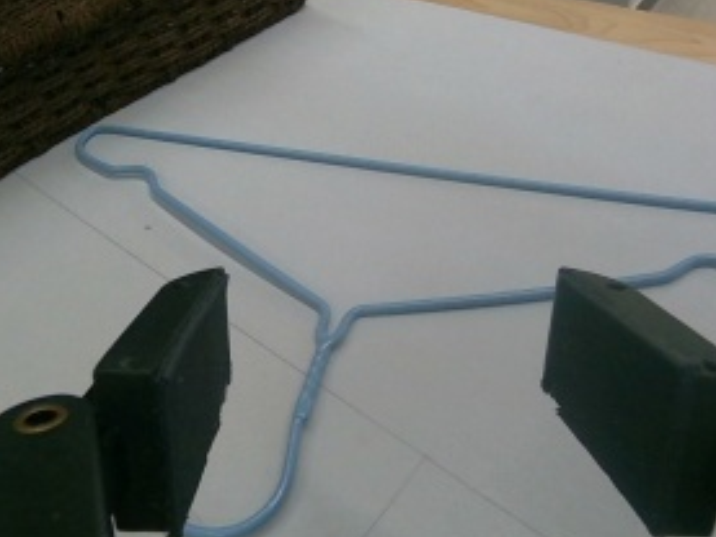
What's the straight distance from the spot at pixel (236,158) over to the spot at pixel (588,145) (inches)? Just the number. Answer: 7.3
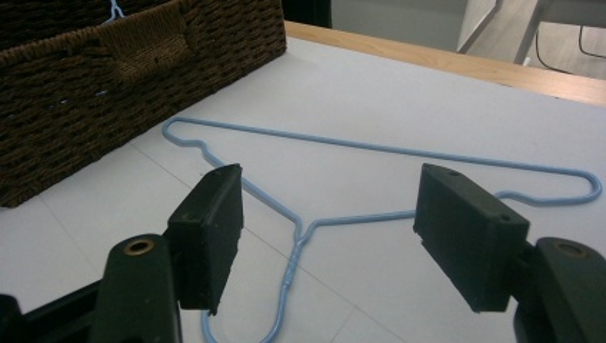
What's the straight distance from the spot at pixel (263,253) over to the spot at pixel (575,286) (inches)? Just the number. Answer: 7.3
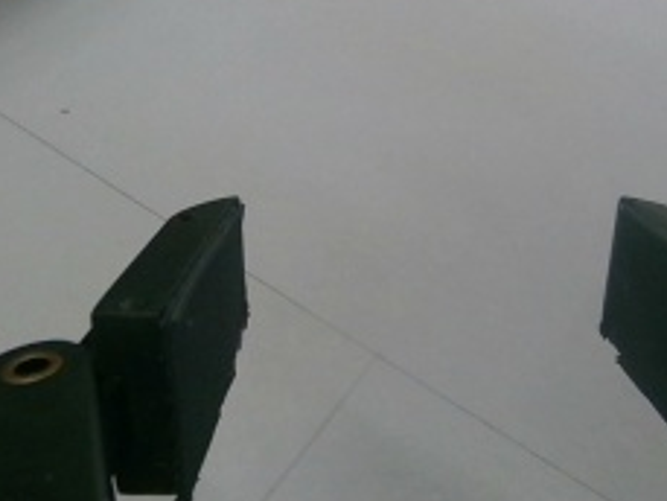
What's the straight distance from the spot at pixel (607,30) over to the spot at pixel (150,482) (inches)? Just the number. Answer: 10.1
